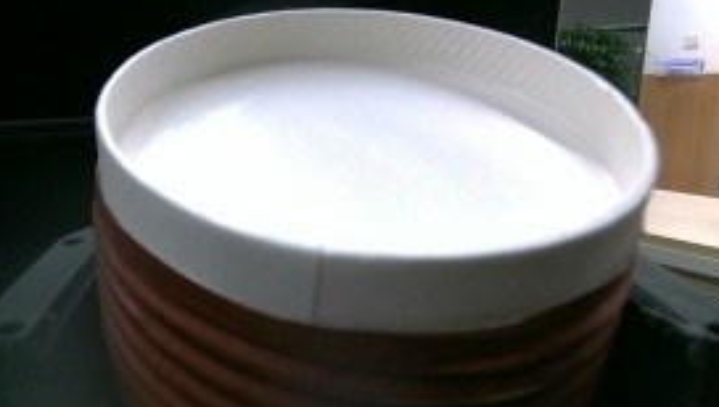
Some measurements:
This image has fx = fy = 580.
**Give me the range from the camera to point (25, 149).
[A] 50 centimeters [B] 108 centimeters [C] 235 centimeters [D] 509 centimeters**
B

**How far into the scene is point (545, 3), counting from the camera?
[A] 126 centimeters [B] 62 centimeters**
A

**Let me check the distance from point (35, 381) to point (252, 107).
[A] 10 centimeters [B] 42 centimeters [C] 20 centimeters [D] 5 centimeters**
D

